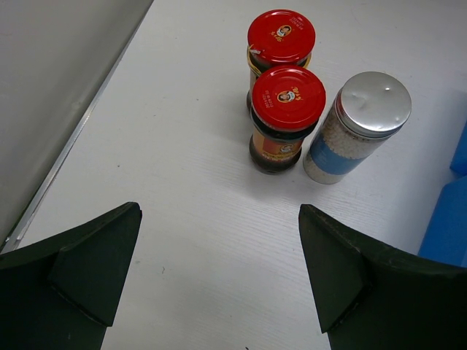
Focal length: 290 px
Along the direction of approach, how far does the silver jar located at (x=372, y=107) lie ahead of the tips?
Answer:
About 10.8 centimeters
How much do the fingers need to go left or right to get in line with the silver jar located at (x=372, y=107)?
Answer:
12.1 centimeters to the right
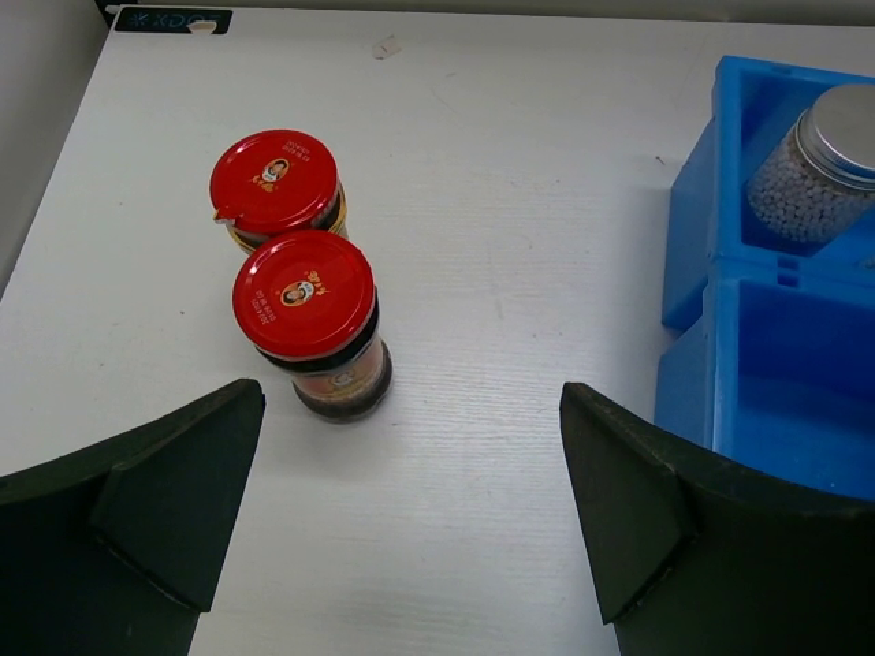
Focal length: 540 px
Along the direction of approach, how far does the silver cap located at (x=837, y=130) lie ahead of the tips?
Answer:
About 15.9 centimeters
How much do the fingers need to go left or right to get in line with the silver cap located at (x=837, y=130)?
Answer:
20.3 centimeters to the right
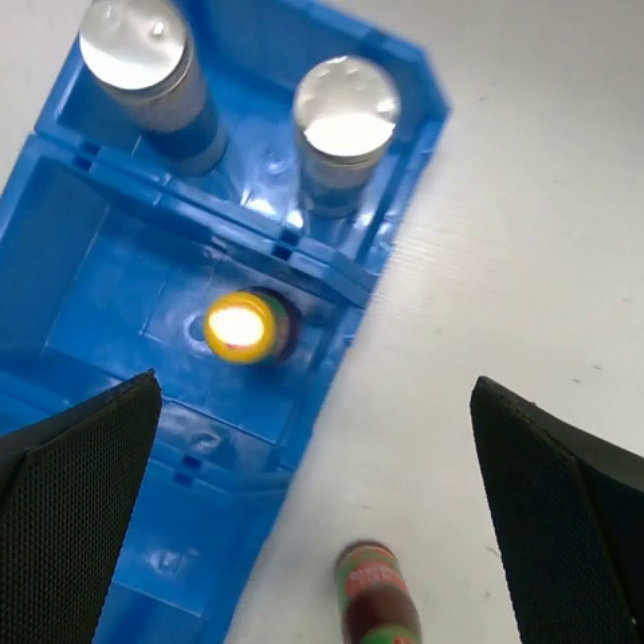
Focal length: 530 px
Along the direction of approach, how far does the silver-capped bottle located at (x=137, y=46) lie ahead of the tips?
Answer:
About 21.8 centimeters
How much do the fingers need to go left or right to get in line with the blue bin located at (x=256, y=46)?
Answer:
5.6 centimeters to the left
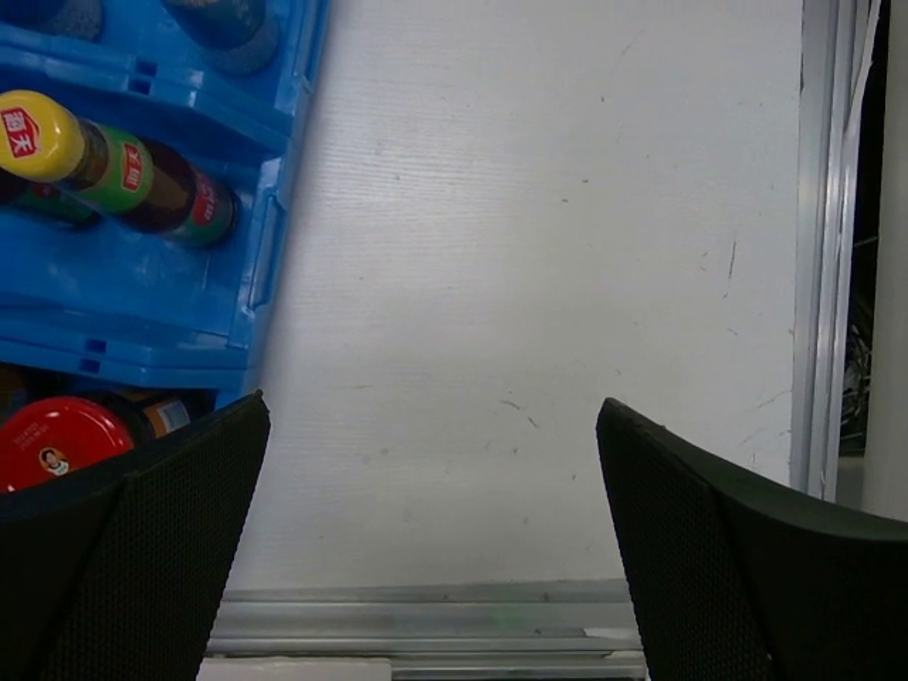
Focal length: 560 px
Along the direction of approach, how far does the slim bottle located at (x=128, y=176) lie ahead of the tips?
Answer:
About 14.7 centimeters
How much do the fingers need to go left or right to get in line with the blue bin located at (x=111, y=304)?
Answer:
24.5 centimeters to the left
